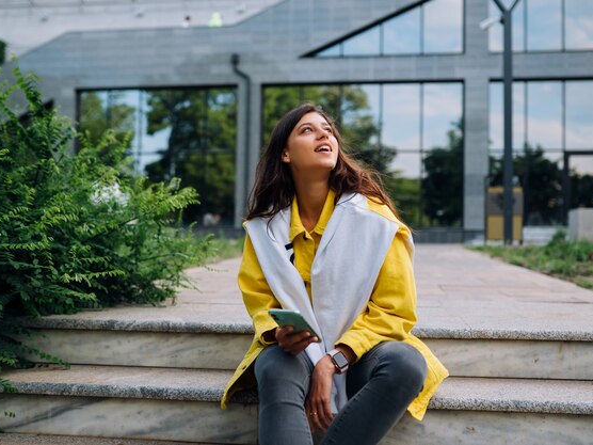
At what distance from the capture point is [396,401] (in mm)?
2017

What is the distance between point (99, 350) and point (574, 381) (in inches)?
97.4

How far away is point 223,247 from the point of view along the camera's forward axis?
10298 mm

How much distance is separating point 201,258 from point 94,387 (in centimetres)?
133

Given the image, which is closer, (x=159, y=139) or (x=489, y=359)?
(x=489, y=359)

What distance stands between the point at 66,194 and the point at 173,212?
838mm

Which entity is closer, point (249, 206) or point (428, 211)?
point (249, 206)

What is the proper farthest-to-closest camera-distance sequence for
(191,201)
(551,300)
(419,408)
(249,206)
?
(551,300) → (191,201) → (249,206) → (419,408)

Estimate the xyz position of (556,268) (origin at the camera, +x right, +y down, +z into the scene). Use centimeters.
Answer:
(320, 56, 674)

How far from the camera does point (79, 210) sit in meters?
3.17

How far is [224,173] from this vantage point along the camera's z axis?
18811mm

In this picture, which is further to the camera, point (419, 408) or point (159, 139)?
point (159, 139)

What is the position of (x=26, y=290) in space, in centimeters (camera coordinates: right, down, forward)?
(-140, 35, 286)

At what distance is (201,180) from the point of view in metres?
19.0

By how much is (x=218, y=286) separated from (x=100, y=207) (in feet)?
6.40

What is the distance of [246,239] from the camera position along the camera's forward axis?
2.53 meters

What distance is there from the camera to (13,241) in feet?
9.14

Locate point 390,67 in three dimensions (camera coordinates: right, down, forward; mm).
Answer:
(3062, -5016, 17809)

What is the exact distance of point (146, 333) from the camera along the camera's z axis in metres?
2.98

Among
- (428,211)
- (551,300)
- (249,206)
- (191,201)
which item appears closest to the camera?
(249,206)

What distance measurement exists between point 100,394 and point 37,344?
658 millimetres

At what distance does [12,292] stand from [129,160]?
1273mm

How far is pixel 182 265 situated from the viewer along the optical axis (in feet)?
12.6
